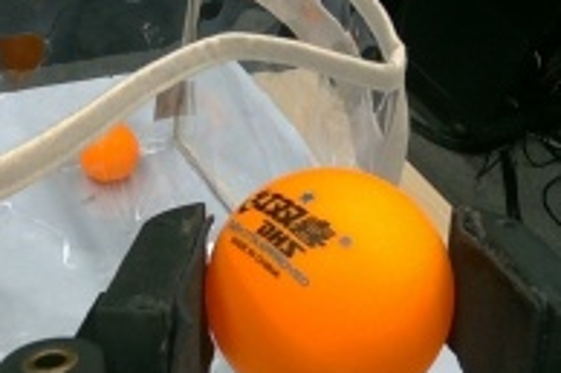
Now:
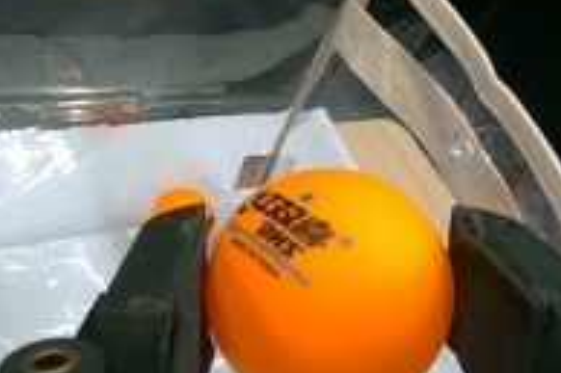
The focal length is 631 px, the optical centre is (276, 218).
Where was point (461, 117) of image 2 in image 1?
out of view
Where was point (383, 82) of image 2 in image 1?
out of view
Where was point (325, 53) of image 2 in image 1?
out of view
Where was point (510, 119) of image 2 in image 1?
out of view
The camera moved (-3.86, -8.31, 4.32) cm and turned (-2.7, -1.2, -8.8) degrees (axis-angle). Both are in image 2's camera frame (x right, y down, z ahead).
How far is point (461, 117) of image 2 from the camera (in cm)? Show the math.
Match in image 1: out of view, so can't triangulate
Depth ≈ 25.5 cm
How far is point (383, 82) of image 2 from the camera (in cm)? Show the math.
Match in image 1: out of view, so can't triangulate
Depth ≈ 28.8 cm
